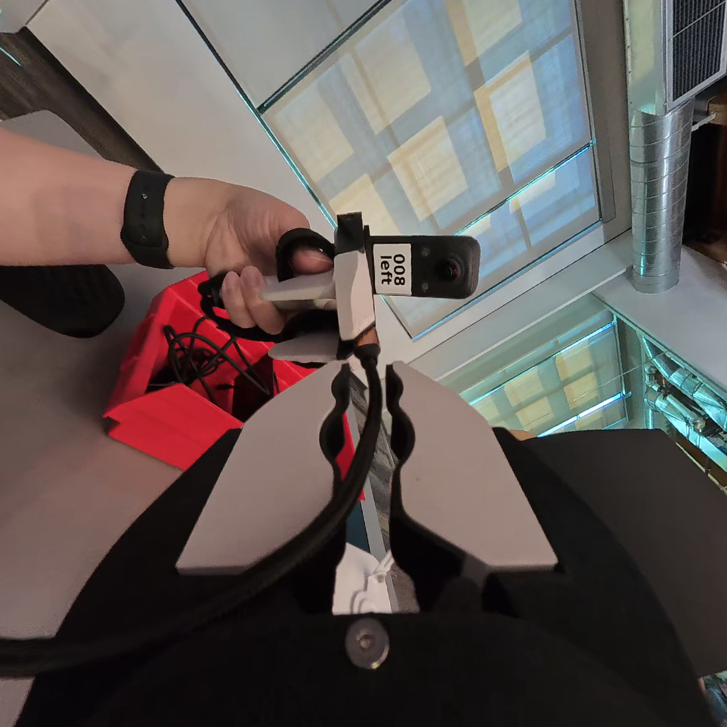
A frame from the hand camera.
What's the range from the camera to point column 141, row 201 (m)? Maybe 0.252 meters.
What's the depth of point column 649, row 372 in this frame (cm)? It's roughly 387.9 centimeters from the lens.
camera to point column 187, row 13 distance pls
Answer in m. I'd say 2.122 meters.
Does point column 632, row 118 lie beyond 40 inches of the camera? yes
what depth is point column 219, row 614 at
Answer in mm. 55 millimeters.
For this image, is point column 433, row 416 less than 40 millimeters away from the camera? no
